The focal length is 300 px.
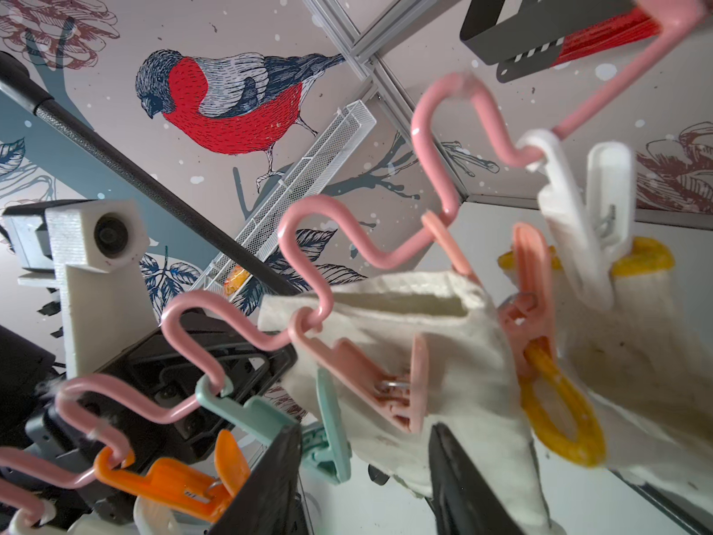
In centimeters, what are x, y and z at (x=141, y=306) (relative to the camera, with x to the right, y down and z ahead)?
(-12.9, 2.2, 18.2)

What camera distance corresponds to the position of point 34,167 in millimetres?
510

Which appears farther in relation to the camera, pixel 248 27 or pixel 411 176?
pixel 411 176

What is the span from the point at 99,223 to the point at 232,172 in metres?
0.519

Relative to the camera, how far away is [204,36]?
1.805ft

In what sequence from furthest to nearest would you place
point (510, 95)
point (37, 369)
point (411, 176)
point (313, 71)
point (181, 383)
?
point (411, 176)
point (313, 71)
point (510, 95)
point (37, 369)
point (181, 383)

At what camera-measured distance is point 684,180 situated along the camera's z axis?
405mm

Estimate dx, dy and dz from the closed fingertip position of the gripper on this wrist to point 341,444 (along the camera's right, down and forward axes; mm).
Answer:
(-8, 18, 29)

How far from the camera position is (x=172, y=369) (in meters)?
0.154

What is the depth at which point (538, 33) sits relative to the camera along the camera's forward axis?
22.7 cm

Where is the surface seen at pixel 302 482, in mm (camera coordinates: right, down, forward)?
(-112, 414, 625)

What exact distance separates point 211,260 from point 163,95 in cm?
29.9

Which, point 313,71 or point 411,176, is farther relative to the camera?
point 411,176

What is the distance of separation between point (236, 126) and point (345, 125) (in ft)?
0.720

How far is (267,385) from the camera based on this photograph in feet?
0.517

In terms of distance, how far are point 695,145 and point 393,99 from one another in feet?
1.670

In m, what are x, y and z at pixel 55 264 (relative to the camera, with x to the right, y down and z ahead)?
(-0.143, -0.001, 0.144)

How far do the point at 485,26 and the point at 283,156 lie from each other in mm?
464

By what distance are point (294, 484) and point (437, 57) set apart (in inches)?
25.13

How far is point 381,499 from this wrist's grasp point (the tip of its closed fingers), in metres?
0.491

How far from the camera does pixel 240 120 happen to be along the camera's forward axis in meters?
0.605

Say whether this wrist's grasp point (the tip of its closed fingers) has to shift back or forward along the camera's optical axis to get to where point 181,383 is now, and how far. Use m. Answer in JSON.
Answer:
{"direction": "forward", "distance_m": 0.061}

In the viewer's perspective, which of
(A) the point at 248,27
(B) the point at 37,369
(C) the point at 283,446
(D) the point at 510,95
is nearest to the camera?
(C) the point at 283,446

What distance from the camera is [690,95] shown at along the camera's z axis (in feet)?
1.118

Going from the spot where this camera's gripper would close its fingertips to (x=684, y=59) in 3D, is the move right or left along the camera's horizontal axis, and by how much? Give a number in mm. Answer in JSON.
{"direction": "right", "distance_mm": 358}

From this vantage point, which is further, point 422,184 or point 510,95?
point 422,184

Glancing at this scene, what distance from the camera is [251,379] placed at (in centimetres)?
16.2
